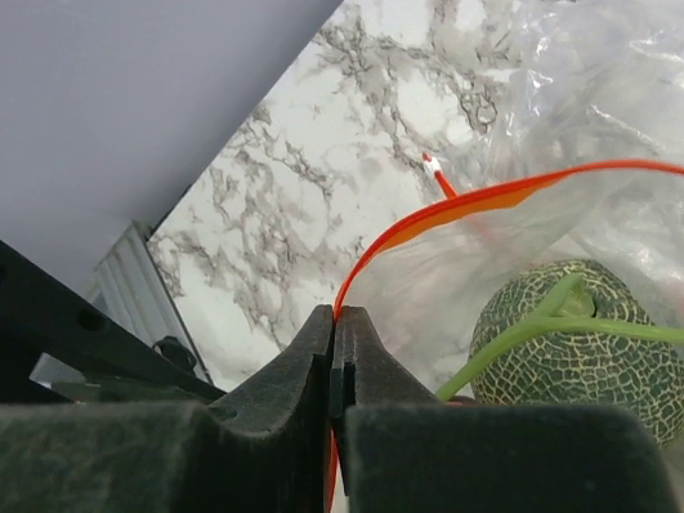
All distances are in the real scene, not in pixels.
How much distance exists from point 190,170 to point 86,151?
0.126 meters

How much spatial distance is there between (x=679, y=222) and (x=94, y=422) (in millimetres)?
385

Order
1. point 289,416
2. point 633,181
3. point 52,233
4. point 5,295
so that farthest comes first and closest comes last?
point 52,233 > point 633,181 > point 5,295 > point 289,416

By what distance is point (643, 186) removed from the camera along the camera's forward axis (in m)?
0.349

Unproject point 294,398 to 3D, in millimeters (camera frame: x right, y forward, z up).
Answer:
(-8, 82, -23)

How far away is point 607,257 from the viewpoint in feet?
1.149

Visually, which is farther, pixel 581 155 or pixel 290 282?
pixel 290 282

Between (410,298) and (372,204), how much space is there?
3.98 inches

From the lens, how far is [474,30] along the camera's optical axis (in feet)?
1.529

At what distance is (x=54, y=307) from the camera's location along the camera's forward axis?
170 millimetres

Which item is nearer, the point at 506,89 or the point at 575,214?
the point at 575,214

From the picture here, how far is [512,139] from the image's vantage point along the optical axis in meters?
0.415

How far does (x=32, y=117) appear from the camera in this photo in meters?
0.532

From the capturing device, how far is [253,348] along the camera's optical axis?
0.511m

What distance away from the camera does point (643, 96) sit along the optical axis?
1.199 feet

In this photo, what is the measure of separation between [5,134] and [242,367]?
1.127 ft

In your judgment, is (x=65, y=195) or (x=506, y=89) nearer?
(x=506, y=89)

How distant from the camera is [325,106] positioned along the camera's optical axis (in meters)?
0.547

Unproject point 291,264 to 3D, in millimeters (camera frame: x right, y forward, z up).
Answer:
(-50, 513, -8)

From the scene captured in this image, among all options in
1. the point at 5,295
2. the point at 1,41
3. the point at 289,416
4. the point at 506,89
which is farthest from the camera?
the point at 1,41

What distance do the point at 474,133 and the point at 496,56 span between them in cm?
7.6

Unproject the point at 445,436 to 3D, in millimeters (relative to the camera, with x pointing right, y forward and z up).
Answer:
(7, 33, -12)

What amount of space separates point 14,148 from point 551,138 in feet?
1.757
